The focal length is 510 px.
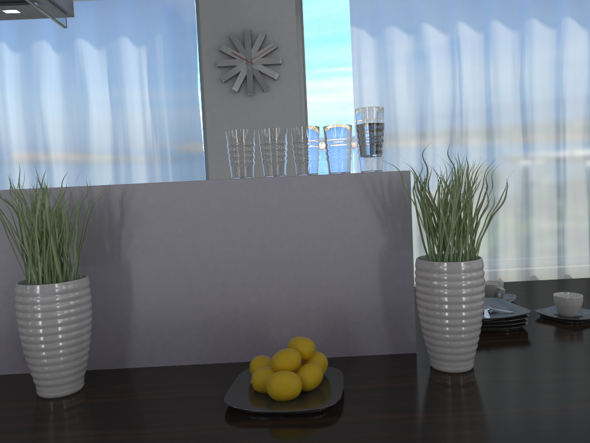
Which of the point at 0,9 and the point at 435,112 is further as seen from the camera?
the point at 435,112

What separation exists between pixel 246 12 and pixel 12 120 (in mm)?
2061

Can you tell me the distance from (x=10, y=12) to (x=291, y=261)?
1.68 meters

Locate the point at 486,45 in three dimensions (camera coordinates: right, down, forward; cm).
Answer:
(153, -141, 411)

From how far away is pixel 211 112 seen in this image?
4.04 meters

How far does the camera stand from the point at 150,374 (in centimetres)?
120

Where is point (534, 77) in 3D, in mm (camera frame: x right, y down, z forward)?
(1958, -1178, 4169)

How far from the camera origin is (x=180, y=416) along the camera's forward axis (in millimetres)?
961

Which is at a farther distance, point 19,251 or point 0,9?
point 0,9

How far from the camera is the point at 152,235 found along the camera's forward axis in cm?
123

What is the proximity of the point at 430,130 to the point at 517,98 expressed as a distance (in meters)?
0.73

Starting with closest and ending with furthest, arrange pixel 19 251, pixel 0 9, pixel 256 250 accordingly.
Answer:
pixel 19 251 → pixel 256 250 → pixel 0 9

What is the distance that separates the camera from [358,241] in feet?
4.06

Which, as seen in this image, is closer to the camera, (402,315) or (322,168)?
(402,315)

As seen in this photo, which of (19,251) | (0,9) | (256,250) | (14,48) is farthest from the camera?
(14,48)

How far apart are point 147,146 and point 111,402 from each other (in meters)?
3.30

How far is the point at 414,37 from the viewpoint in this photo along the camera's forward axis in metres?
4.08

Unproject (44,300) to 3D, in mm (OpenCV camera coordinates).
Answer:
(-507, 161, 1035)

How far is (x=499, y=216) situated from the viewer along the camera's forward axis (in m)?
4.24

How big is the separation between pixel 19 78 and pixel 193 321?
3.67 meters

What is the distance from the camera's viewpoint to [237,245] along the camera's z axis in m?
1.23

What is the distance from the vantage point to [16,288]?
1056 millimetres

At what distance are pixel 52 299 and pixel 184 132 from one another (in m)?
3.21
